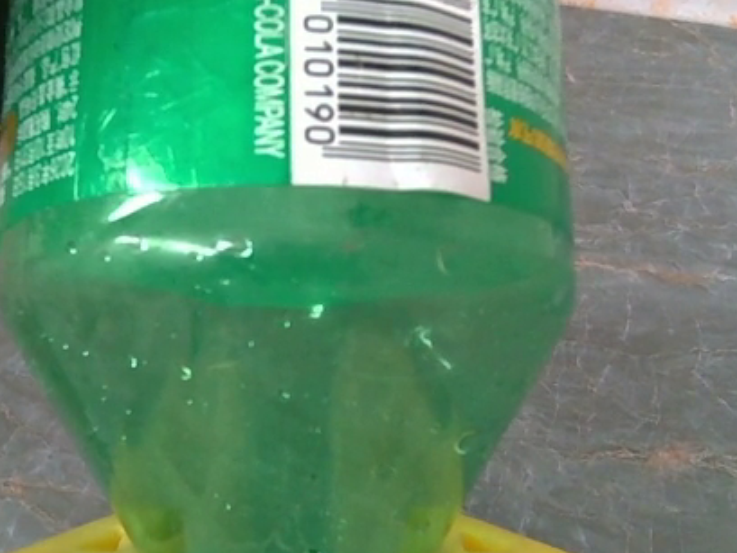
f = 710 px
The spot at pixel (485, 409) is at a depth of 0.07 m.
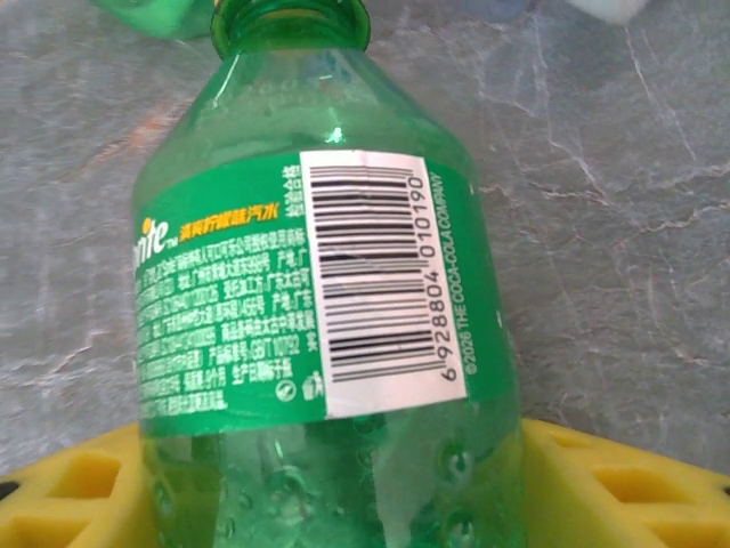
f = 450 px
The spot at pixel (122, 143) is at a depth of 0.16 m.
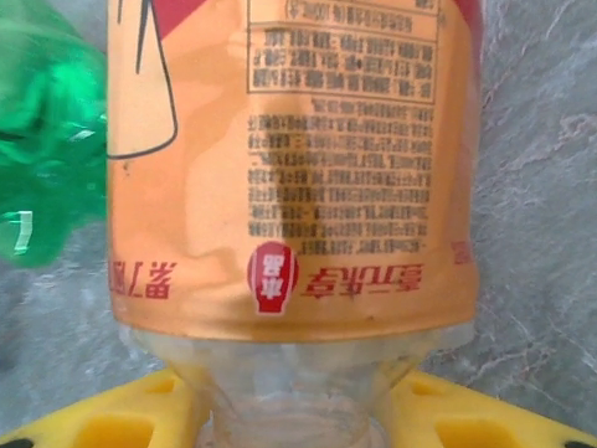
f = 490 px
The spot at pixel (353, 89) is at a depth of 0.06 m.
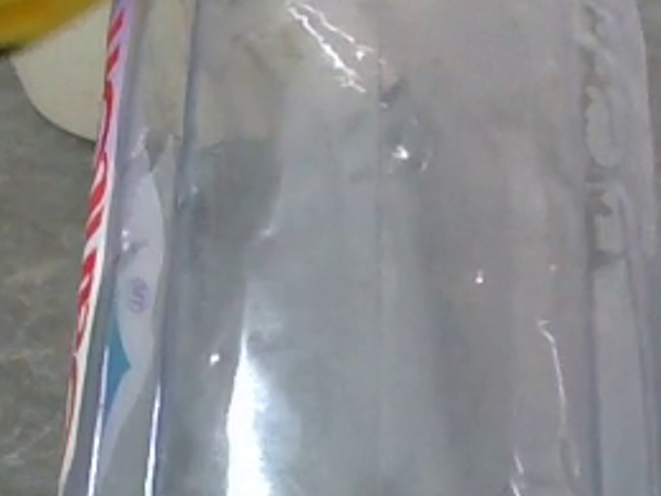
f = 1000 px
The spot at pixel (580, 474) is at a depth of 0.08 m.
